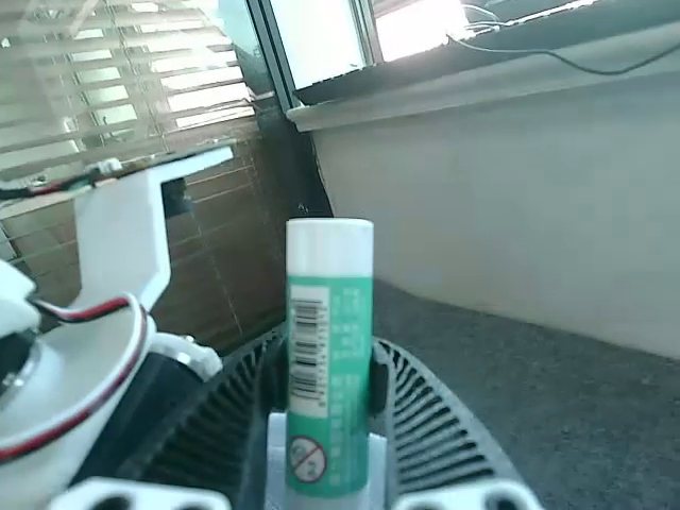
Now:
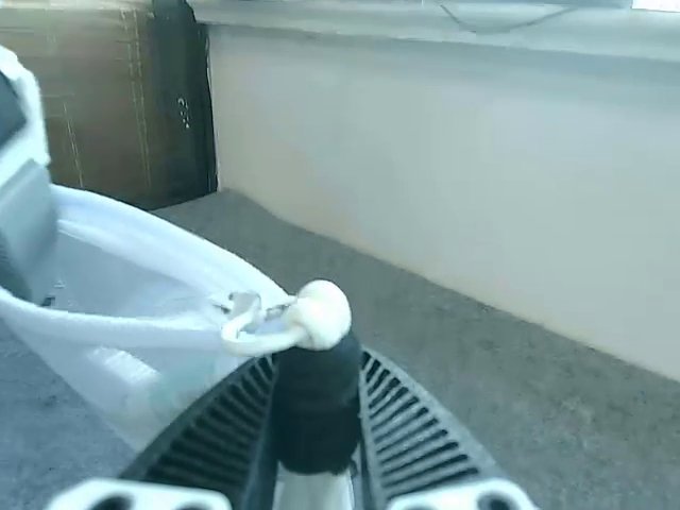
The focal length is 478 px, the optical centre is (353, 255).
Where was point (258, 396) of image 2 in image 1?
on the gripper
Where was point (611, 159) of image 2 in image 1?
out of view
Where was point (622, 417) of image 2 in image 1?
out of view
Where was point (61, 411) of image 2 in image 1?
out of view
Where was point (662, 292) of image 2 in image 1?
out of view
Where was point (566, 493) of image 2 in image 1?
out of view
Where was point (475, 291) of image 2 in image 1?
[675, 354]
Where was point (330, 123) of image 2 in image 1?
[451, 195]
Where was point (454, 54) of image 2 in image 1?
[579, 97]
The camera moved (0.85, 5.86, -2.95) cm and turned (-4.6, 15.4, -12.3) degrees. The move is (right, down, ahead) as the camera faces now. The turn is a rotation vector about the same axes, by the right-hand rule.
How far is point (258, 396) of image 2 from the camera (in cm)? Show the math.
In image 1: it moves with the camera, so can't triangulate
Depth by eye: about 10.2 cm
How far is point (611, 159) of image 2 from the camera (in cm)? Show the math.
In image 1: out of view, so can't triangulate
Depth by eye: about 40.4 cm
